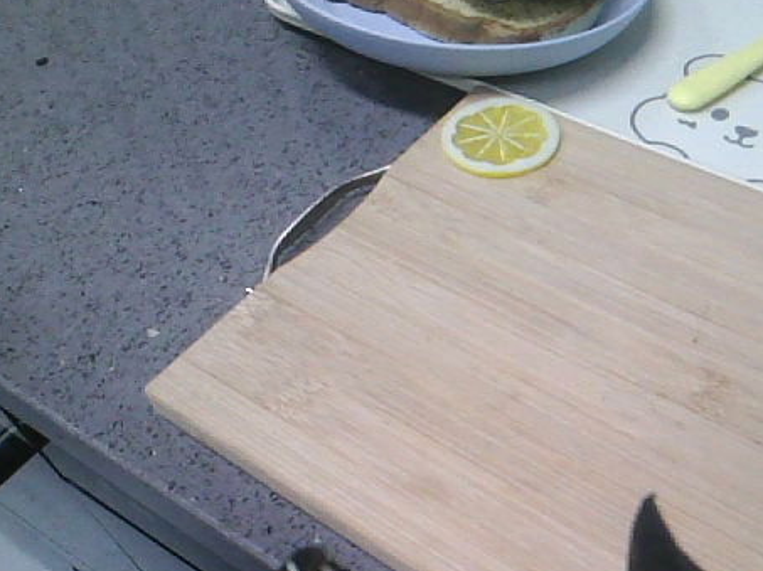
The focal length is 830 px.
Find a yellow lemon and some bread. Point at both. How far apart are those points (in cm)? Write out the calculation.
Yellow lemon: pixel (497, 137), depth ≈ 41.0 cm
Bread: pixel (453, 19), depth ≈ 44.4 cm
Gap in the image plane ≈ 7.6 cm
Depth gap = 44.4 - 41.0 = 3.4 cm
Distance = √(gap in the image plane² + depth gap²) = √(7.6² + 3.4²) = 8.3 cm
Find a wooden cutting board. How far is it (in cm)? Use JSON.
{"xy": [494, 361], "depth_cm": 33.3}
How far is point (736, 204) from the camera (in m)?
0.381
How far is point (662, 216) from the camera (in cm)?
38.0
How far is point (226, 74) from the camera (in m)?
0.481
